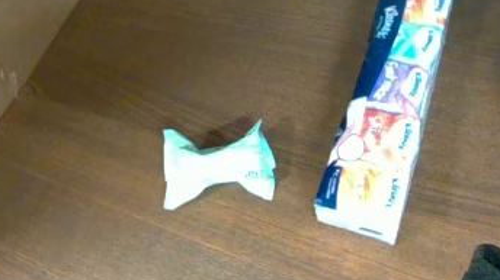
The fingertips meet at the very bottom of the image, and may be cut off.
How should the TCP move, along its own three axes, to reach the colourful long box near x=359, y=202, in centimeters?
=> Right by 10.5 cm, down by 17.9 cm, forward by 25.7 cm.
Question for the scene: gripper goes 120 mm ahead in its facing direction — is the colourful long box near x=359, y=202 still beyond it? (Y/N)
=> Y.
